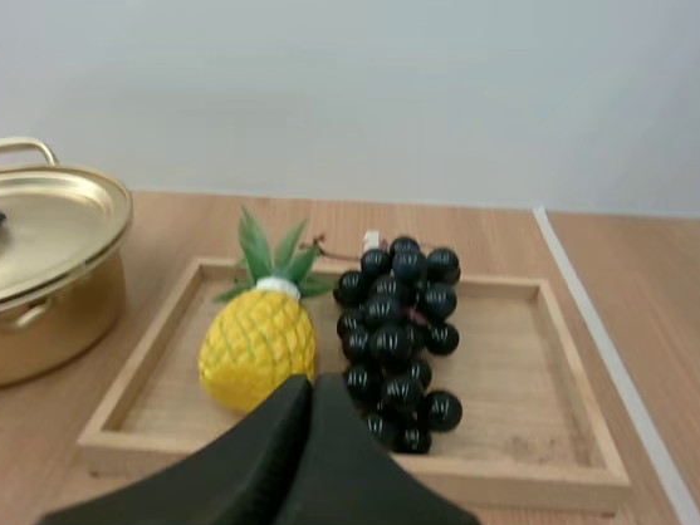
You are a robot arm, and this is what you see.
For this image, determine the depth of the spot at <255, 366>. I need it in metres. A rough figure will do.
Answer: 0.23 m.
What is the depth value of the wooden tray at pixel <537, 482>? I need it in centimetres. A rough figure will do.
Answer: 22 cm.
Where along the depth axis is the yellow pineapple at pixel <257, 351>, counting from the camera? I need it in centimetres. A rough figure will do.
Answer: 23 cm.
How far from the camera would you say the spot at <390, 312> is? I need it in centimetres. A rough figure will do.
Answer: 26 cm.
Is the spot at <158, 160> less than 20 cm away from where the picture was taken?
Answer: No.
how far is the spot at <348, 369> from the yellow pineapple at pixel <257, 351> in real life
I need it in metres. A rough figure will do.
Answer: 0.05 m.
